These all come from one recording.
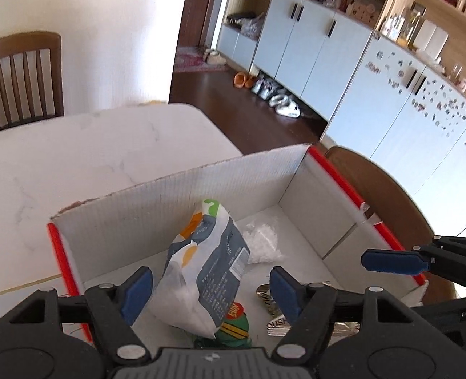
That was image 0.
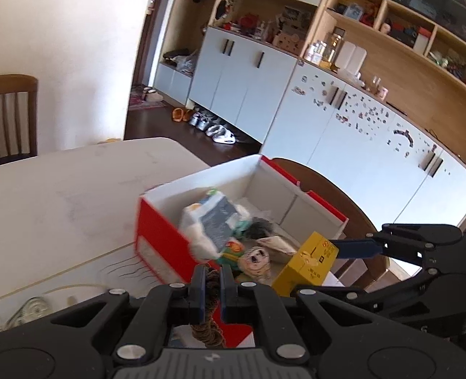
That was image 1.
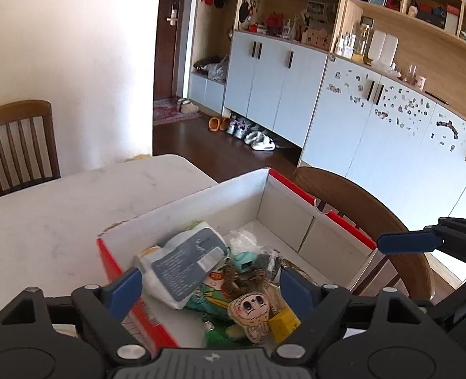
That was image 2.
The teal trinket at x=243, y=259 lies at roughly 367 mm from the camera.
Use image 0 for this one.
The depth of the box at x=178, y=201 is 246 mm.
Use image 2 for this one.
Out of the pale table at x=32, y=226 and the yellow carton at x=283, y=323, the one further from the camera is the pale table.
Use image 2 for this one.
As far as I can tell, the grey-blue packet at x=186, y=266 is 311 mm from the camera.
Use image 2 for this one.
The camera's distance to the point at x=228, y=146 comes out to 2366 mm.
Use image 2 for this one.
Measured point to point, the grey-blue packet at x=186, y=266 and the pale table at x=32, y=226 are 293 mm apart.
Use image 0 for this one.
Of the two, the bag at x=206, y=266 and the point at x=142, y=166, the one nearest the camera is the bag at x=206, y=266.
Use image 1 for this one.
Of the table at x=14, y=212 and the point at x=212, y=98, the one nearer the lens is the table at x=14, y=212.
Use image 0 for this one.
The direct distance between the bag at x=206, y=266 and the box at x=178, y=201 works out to 82 mm.
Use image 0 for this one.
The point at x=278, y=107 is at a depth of 2143 mm.
